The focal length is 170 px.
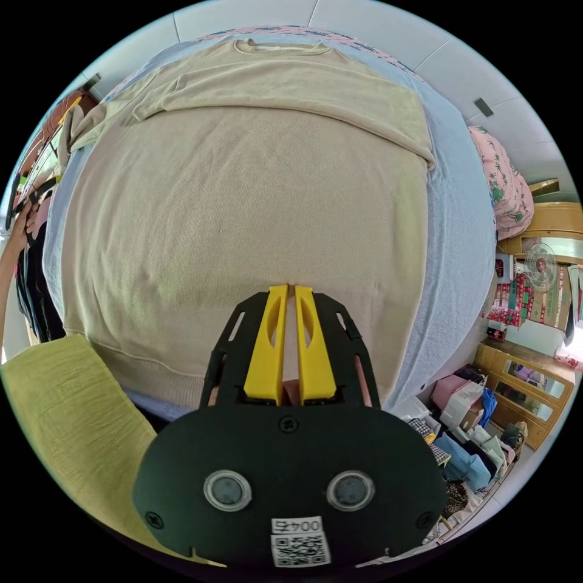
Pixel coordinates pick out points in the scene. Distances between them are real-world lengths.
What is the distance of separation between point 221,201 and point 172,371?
20.4 cm

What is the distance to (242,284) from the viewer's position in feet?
0.534

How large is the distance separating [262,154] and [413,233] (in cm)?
20.7

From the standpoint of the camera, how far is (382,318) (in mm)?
188

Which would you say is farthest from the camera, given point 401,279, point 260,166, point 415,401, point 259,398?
point 415,401

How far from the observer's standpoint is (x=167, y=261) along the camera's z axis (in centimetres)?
14.9

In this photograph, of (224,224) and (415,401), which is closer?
(224,224)

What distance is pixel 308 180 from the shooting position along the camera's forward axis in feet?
0.514

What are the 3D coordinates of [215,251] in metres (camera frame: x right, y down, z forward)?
(-0.076, -0.043, 0.155)

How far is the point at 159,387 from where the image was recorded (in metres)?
0.163

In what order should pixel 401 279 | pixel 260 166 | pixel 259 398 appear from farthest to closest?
1. pixel 401 279
2. pixel 260 166
3. pixel 259 398

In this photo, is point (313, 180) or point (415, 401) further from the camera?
point (415, 401)

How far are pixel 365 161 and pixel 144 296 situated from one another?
31.0 centimetres

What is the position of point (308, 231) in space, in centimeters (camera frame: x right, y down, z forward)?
(1.7, -6.4, 16.4)

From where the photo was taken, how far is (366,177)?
164mm

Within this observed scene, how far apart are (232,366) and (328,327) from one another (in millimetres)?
51

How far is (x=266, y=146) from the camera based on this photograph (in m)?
0.144

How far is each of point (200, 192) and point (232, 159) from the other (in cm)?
5.1

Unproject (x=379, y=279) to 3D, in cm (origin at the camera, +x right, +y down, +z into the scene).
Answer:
(10.2, -1.8, 18.1)

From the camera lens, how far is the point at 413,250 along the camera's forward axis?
179mm

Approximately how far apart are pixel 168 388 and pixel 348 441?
0.760 ft

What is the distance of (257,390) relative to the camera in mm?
59

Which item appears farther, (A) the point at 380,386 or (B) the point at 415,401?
(B) the point at 415,401
